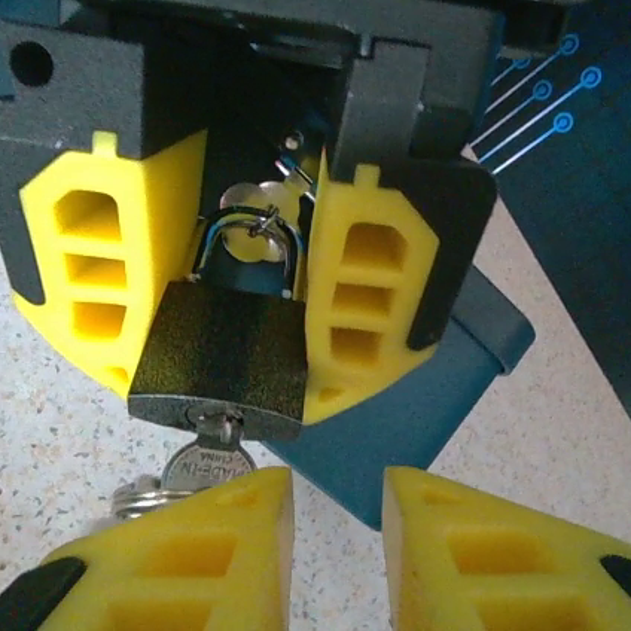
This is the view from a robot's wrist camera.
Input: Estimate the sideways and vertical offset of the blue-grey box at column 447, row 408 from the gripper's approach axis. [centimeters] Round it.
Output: 3 cm to the right and 3 cm down
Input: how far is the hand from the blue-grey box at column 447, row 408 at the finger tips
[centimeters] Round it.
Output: 7 cm
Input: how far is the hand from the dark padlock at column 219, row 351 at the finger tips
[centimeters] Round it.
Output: 3 cm
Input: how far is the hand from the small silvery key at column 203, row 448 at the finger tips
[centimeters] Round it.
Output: 3 cm
